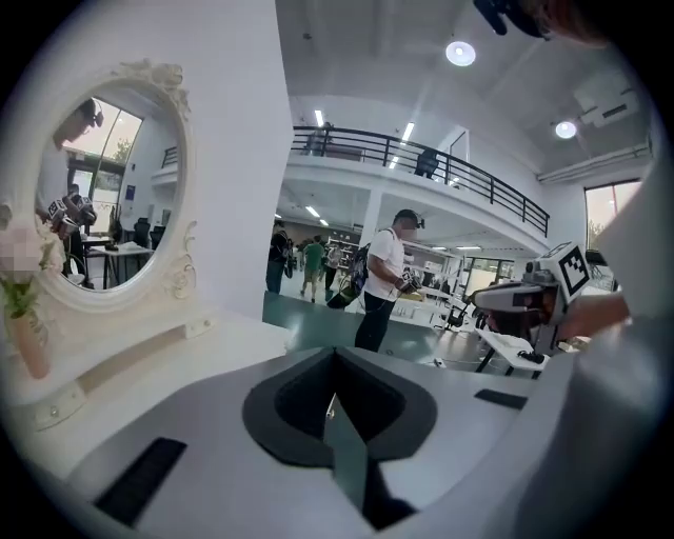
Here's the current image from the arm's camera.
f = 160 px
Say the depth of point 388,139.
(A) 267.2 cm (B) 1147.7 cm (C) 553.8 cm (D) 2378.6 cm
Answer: (A)
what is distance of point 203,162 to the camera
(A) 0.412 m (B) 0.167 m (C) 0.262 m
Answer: (A)
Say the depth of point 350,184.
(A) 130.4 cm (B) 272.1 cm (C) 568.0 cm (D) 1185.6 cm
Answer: (B)
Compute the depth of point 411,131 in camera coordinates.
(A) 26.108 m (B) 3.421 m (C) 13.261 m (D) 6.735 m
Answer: (B)
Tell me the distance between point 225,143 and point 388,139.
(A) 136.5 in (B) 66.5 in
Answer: (A)
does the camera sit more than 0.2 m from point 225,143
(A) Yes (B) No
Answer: (A)
